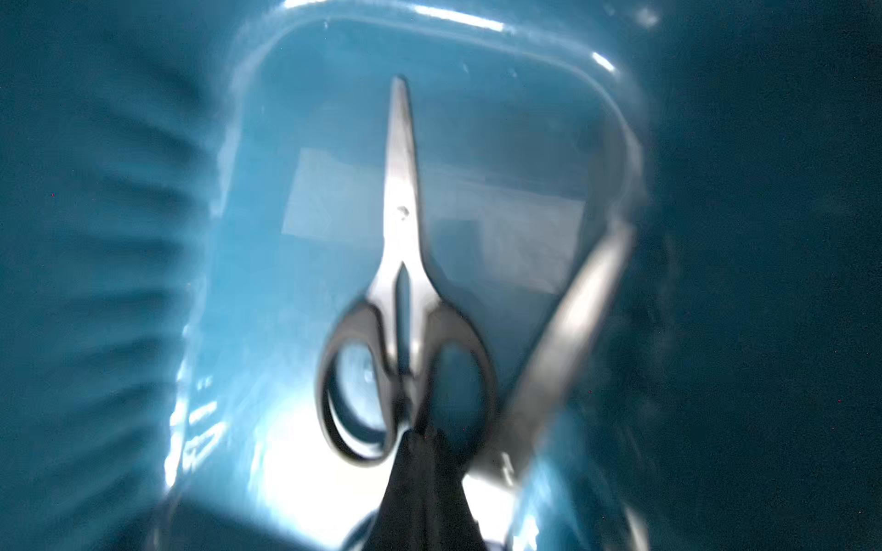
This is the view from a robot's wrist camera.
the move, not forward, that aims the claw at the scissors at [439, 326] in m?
It needs 0.003 m to the right and 0.029 m up.
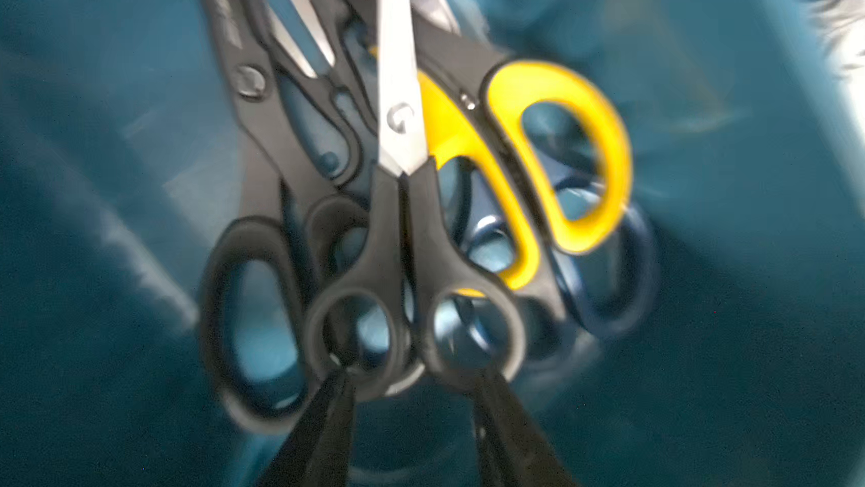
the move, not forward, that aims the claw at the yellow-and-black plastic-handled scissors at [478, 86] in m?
It needs 0.018 m to the right and 0.071 m up.
